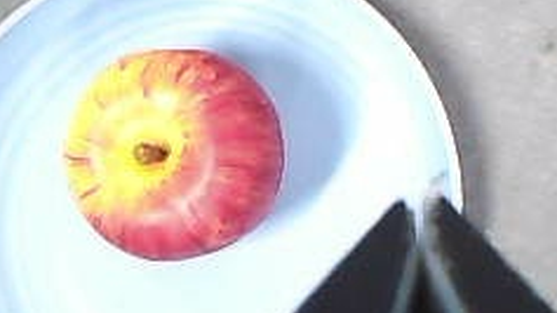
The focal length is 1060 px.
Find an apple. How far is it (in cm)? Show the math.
Position in the image: (175, 156)
Endpoints: (64, 155), (283, 155)
Size in pixels = 283 - 64 = 219 px
Physical size ≈ 7.4 cm
Distance from the camera = focal length · physical size / size in pixels = 1060 · 7.4 / 219 = 35.8 cm
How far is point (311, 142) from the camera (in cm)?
41.4
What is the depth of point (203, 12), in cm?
42.7
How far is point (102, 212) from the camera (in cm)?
35.4
